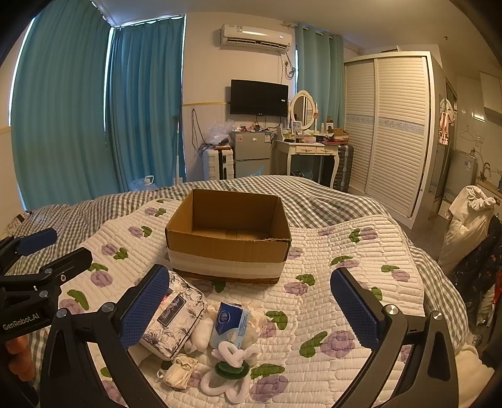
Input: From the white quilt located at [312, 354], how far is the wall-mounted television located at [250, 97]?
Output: approx 232.2 cm
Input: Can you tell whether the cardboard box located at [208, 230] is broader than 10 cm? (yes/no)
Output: Yes.
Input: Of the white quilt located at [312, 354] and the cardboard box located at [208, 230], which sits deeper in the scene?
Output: Farther: the cardboard box
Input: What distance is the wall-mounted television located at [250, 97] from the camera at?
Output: 196.1 cm or so.
